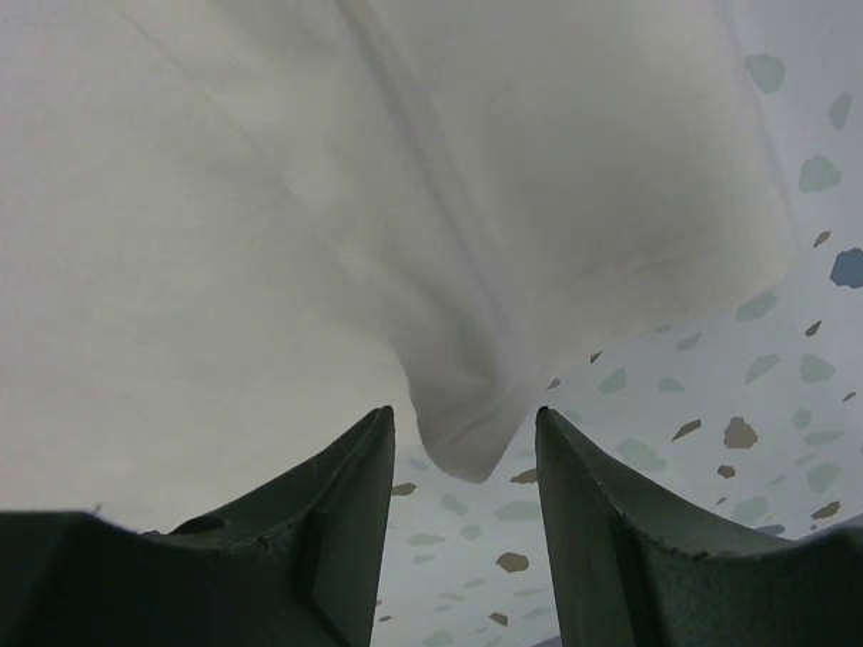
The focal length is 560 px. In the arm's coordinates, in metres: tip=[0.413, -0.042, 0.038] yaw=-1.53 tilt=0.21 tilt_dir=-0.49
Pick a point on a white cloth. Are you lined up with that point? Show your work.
White cloth: pixel (277, 205)
Going straight down, the gripper lands at: (455, 362)
Gap right in the image ~ -0.042 m
Gap up in the image ~ 0.050 m
Image right, in the arm's axes = (cos(yaw), sin(yaw)) = (cos(-1.53), sin(-1.53)) = (0.041, -0.999)
Image up, in the arm's axes = (-sin(yaw), cos(yaw)) = (0.999, 0.041)
Move = gap right * image right + gap up * image up = -0.042 * (0.041, -0.999) + 0.050 * (0.999, 0.041) = (0.048, 0.044) m
New position = tip + move = (0.413, -0.042) + (0.048, 0.044) = (0.461, 0.002) m
Distance to move = sqrt(0.048**2 + 0.044**2) = 0.065 m
Lined up (within 0.02 m)? 0.065 >= 0.02, so no
